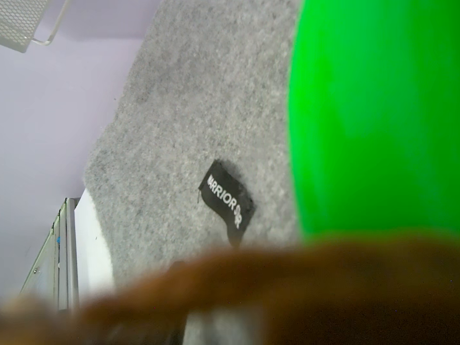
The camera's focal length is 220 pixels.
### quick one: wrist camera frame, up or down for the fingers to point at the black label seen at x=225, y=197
Up.

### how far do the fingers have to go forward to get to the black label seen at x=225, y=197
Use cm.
3.1 cm.

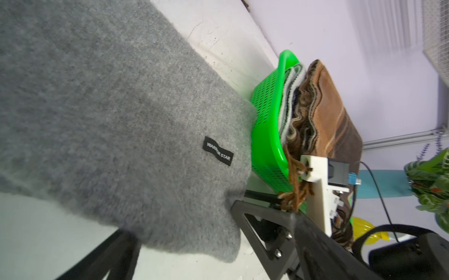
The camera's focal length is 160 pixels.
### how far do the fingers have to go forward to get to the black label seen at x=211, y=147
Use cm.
11.0 cm.

